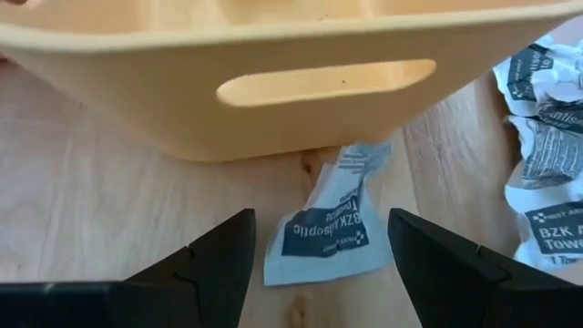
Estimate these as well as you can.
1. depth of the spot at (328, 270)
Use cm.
10.2
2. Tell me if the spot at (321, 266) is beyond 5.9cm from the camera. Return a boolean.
true
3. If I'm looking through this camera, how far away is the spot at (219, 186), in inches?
4.3
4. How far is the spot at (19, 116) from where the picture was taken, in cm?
11.0
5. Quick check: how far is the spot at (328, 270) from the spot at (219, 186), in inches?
2.0
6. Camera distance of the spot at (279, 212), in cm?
10.9
